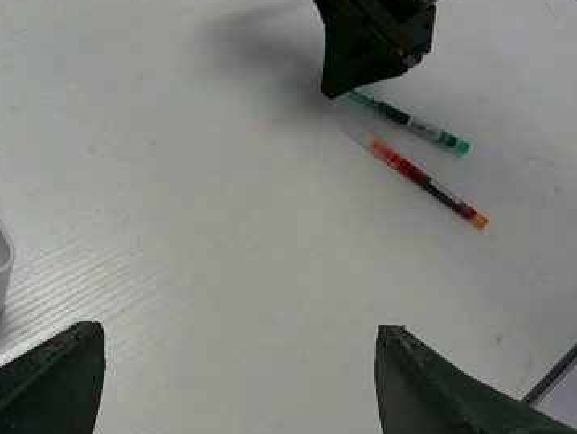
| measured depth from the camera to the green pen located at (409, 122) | 528 mm |
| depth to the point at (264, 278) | 416 mm |
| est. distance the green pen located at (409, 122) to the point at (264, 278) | 198 mm |
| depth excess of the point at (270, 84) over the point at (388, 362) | 361 mm |
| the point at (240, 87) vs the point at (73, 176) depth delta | 85 mm |
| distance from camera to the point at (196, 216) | 417 mm |
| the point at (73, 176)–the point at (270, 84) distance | 174 mm |
